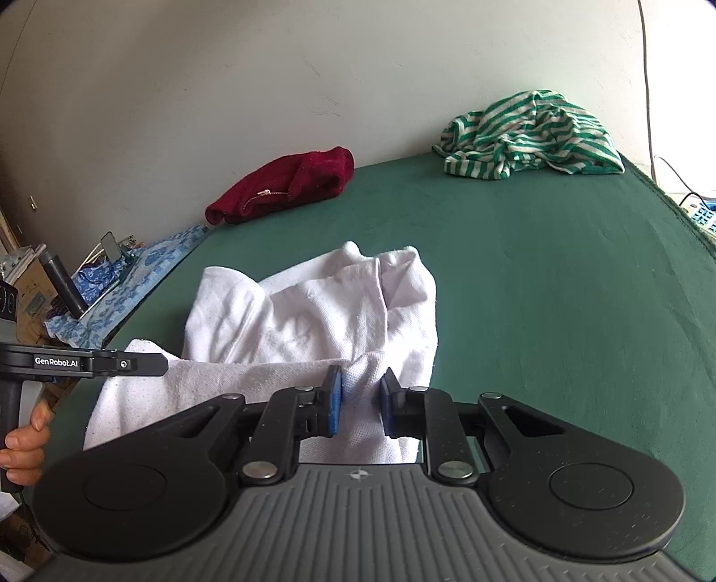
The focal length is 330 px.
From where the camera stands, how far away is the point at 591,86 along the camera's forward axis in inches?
16.32

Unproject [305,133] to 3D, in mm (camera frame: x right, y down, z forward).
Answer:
(-119, -337, 639)

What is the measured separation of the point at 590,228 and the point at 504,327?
0.514ft

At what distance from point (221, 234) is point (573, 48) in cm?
76.3

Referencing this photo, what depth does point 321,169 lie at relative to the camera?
0.514 metres

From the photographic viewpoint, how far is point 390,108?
1.860ft

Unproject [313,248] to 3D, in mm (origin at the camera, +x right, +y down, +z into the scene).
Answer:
(-60, -56, 412)

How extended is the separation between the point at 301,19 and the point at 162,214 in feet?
2.292

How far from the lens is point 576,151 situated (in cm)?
34.8

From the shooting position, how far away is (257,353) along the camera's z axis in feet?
0.767

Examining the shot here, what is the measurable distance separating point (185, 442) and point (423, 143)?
645 millimetres

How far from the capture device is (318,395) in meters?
0.099

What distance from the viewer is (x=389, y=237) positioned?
14.62 inches

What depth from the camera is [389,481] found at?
0.055 metres

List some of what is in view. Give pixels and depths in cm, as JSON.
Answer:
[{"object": "red sweater", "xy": [287, 188], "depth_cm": 54.7}]

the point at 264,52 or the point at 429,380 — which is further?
the point at 264,52

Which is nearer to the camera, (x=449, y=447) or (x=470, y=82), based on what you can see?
(x=449, y=447)

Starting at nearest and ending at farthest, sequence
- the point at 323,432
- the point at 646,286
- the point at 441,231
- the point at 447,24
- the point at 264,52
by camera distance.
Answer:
1. the point at 323,432
2. the point at 646,286
3. the point at 441,231
4. the point at 447,24
5. the point at 264,52
